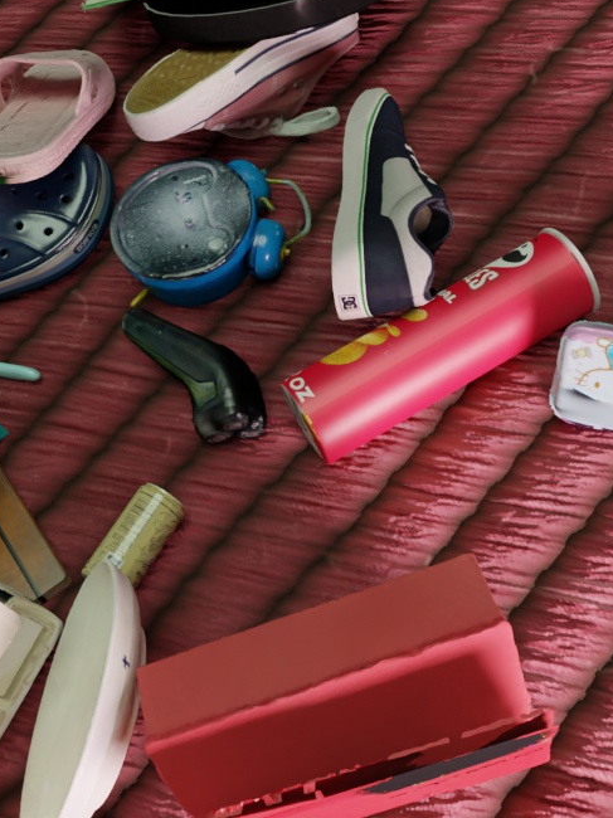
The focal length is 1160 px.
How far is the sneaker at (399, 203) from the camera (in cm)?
86.2
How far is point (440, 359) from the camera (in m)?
0.78
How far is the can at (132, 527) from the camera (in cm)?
82.0
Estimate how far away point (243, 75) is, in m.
0.92
